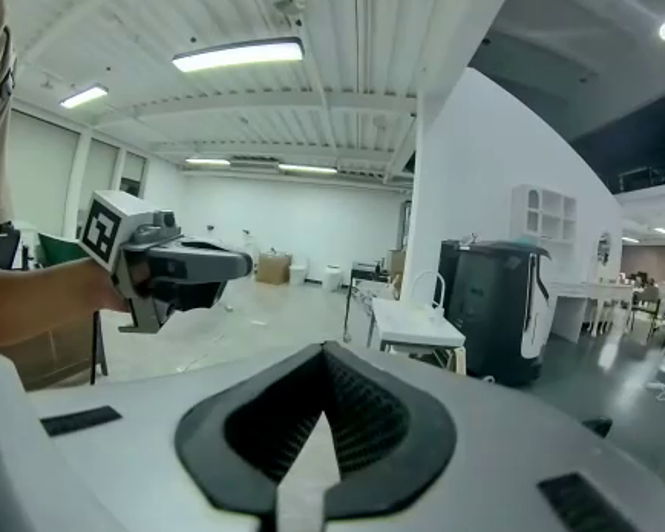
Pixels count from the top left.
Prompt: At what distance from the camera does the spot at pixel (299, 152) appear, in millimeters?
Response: About 3992 millimeters

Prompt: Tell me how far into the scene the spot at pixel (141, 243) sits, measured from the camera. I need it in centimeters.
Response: About 18.9 centimeters

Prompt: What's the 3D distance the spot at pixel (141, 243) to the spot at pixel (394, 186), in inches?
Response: About 211.8 inches

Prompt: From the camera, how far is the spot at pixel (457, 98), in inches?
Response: About 94.2 inches

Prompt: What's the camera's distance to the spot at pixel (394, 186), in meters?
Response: About 4.997 meters

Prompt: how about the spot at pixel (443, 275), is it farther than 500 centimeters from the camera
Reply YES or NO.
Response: NO

